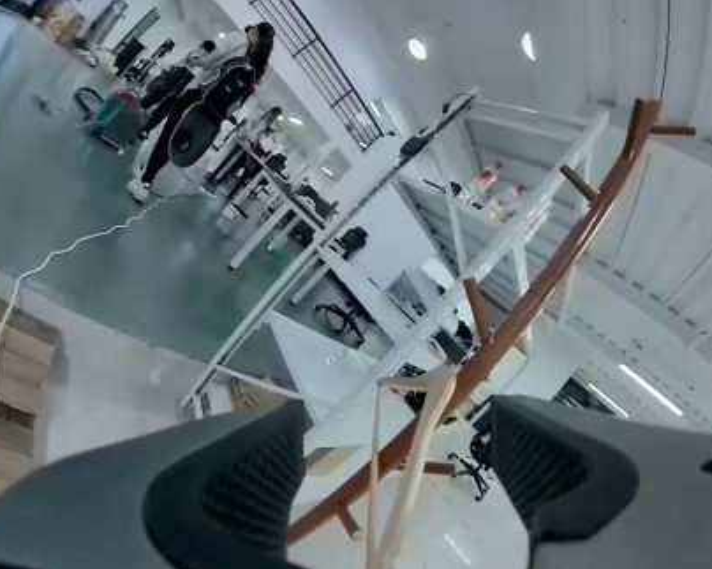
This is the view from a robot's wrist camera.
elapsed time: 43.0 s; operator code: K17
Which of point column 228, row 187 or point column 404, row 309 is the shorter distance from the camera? Point column 404, row 309 is closer to the camera.
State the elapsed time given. The elapsed time is 43.0 s.
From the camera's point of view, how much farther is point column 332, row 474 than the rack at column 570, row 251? About 0.87m further away.
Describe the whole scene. The view is tilted and looks out between two dark gripper fingers at a large, bright indoor workspace. A brown pole with pegs crosses the foreground, with a pale beige strip near the gripper and a white-framed shelf behind it. Farther back, a person stands on a greenish floor near desks and equipment.
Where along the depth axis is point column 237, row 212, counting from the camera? The camera is 2.44m from point column 237, row 212.
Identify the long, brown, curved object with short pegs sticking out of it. It looks like a wooden coat stand.
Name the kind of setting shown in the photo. An indoor workshop or lab
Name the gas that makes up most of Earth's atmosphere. Nitrogen
